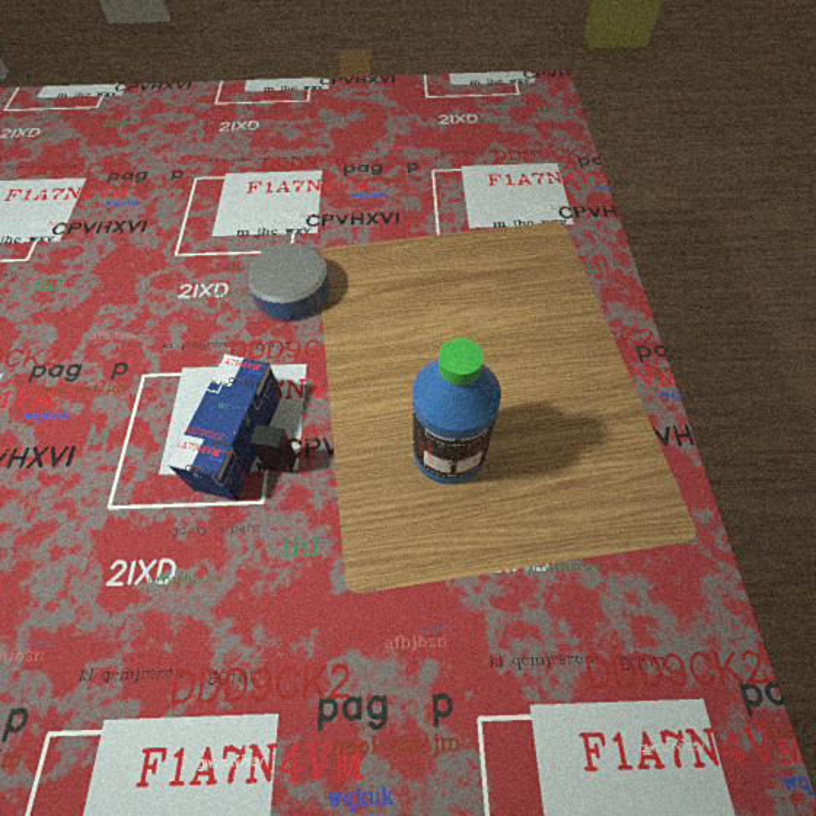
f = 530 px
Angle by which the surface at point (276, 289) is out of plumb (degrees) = 89
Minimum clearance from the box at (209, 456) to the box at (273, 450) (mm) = 12
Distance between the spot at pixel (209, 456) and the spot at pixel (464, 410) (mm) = 208
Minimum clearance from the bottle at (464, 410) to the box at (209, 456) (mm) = 137
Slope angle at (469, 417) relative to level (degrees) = 56
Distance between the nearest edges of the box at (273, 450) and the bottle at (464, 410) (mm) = 106
